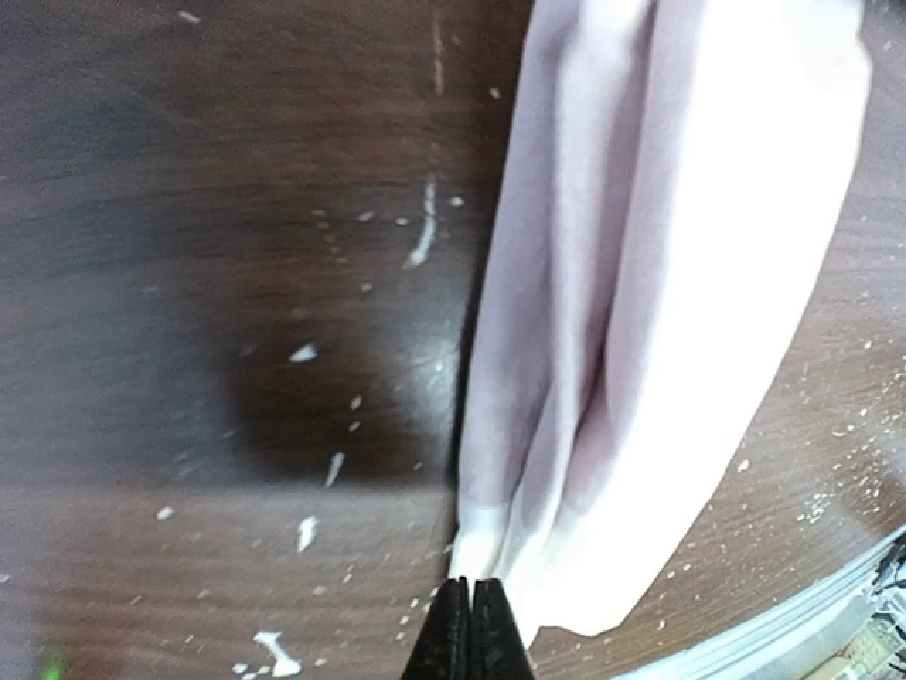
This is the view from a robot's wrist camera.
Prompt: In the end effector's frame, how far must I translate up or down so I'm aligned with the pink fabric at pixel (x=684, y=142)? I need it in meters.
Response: 0.090 meters up

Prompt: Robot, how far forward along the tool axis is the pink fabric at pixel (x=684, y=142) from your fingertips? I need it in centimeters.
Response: 2.3 centimeters

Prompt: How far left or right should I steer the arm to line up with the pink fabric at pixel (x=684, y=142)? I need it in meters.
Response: 0.039 meters to the right

